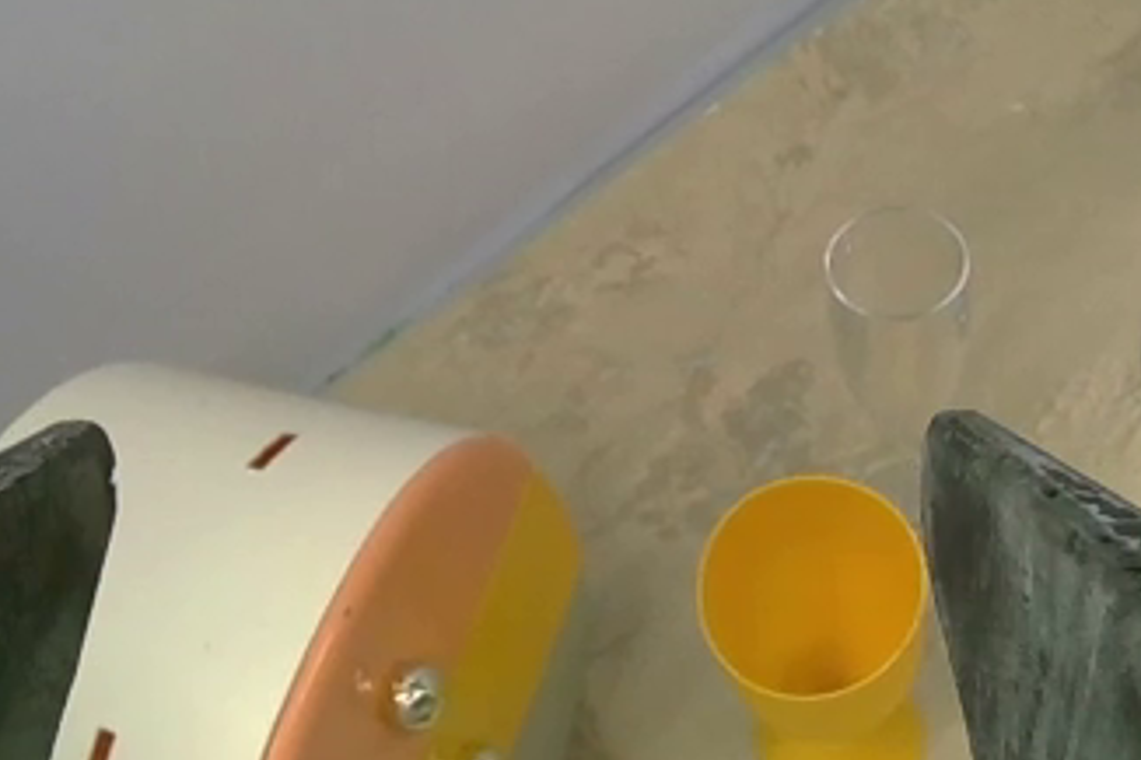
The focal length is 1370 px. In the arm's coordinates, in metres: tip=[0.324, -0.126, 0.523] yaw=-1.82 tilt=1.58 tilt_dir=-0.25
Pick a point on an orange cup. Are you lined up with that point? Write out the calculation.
Orange cup: at (817, 576)
Spot straight below the gripper: below the picture
Gap right in the picture ≈ 0.021 m
Gap up in the picture ≈ 0.181 m
Picture right, in the arm's axes = (cos(yaw), sin(yaw)) = (cos(-1.82), sin(-1.82)) = (-0.247, -0.969)
Picture up, in the arm's axes = (-sin(yaw), cos(yaw)) = (0.969, -0.247)
Move = gap right · picture right + gap up · picture up = 0.021 · (-0.247, -0.969) + 0.181 · (0.969, -0.247) = (0.170, -0.065) m
Goal = tip + move = (0.324, -0.126) + (0.170, -0.065) = (0.494, -0.191) m
Distance to move = √(0.170² + (-0.065)²) = 0.182 m
Lined up (within 0.02 m)? 0.182 ≥ 0.02, so no
